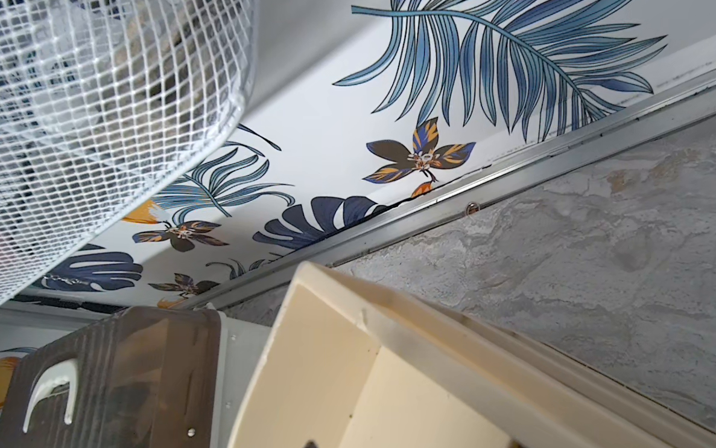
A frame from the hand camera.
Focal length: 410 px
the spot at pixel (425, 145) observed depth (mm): 439
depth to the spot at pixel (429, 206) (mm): 478
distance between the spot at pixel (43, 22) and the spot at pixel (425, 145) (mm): 332
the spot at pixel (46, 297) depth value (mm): 781
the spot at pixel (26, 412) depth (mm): 489
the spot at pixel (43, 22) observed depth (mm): 162
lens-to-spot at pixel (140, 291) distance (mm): 772
